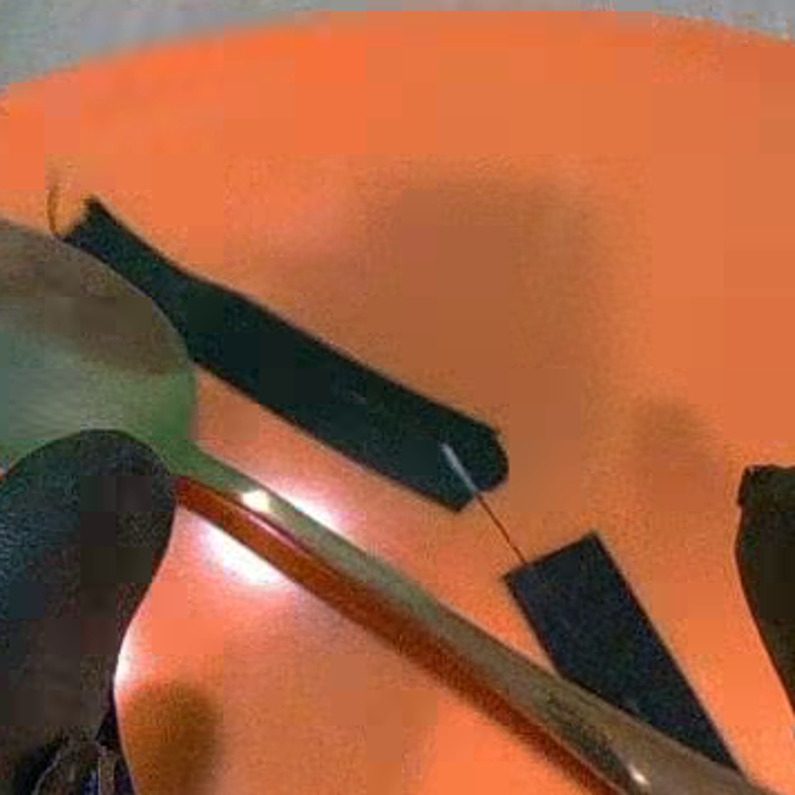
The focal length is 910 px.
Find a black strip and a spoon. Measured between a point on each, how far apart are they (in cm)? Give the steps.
Black strip: pixel (329, 394), depth ≈ 16.1 cm
Spoon: pixel (12, 338), depth ≈ 15.1 cm
Offset in the image plane ≈ 5.3 cm
Depth offset = 16.1 − 15.1 = 1.0 cm
Straight-line distance = √(offset in the image plane² + depth offset²) = √(5.3² + 1.0²) = 5.4 cm
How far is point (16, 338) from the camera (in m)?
0.151
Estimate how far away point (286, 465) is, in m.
0.154
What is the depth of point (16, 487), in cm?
8.0
